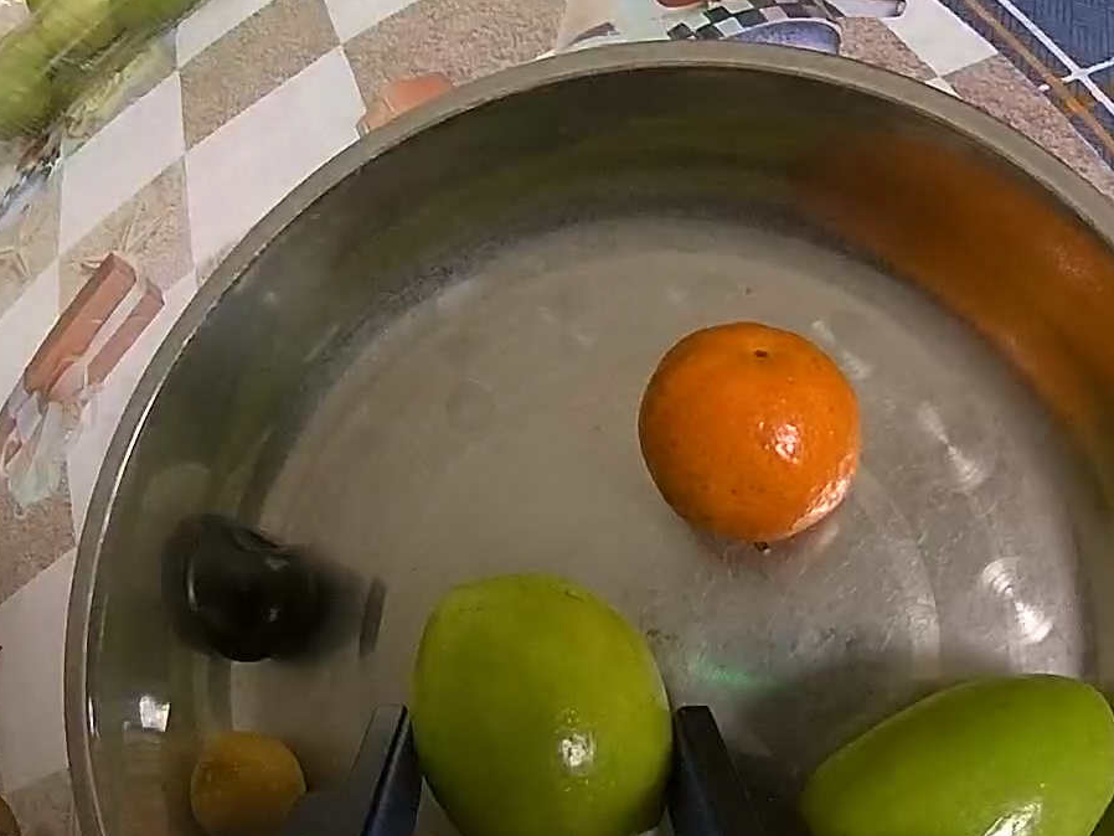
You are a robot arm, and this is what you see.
Input: Any idea how wide the orange at (748,422) is in mm?
Output: 35 mm.
Input: Guess how far the orange at (748,422) is from the lens. Give it in mm.
Output: 110 mm.
Input: Compute the depth of the steel bowl in camera coordinates. Give it in mm.
Output: 166 mm.
